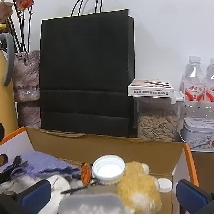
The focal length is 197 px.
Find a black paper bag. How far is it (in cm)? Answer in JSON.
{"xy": [86, 73], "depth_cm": 47.3}
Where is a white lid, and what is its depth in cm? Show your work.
Position in the image: (108, 168)
Edge pixels: (92, 168), (124, 168)
Apparent span = 124 - 92 = 32 px
Actual span ≈ 4.1 cm
Depth = focal length * actual span / apparent span = 197 * 4.1 / 32 = 25.2 cm
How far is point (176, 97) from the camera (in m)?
0.432
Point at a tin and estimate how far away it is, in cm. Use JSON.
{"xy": [205, 132], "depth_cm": 43.0}
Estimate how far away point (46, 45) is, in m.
0.472
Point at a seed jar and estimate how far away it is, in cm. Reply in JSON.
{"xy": [157, 120], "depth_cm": 46.4}
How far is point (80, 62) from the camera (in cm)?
46.7
